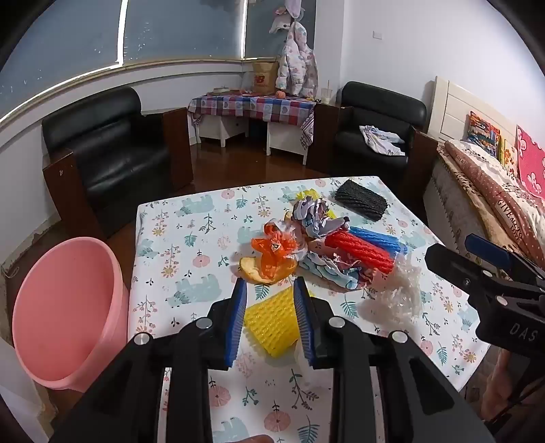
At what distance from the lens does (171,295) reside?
0.22 m

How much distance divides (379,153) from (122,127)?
1782 mm

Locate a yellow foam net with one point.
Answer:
(270, 322)

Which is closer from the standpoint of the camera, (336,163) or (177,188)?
(177,188)

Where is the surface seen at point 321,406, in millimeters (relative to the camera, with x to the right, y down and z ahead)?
(45, 156, 135)

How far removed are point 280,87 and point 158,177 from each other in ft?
4.29

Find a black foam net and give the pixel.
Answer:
(361, 198)

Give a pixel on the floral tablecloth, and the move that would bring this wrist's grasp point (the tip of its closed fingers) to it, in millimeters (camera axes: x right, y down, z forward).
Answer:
(190,259), offset (-106, 2, 132)

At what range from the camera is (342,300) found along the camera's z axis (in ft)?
0.75

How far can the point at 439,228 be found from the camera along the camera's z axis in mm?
819

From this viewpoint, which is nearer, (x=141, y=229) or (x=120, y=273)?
(x=120, y=273)

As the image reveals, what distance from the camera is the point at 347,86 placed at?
60.56 inches

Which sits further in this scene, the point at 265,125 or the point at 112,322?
the point at 265,125

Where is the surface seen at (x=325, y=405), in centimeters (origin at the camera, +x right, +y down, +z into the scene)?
(4.9, 15.6, 13.6)

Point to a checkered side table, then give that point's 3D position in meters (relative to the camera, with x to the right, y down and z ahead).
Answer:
[252,105], at (-0.159, -1.061, 1.546)

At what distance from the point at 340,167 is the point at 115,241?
5.141 ft

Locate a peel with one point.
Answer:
(253, 271)

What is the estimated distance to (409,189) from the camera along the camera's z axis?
122.2 cm

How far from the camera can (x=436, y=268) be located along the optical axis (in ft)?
0.34

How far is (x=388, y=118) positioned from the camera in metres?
1.42

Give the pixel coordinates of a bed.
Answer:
[494,190]

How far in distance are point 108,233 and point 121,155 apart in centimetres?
48.1

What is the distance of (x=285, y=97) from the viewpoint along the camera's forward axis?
1534mm
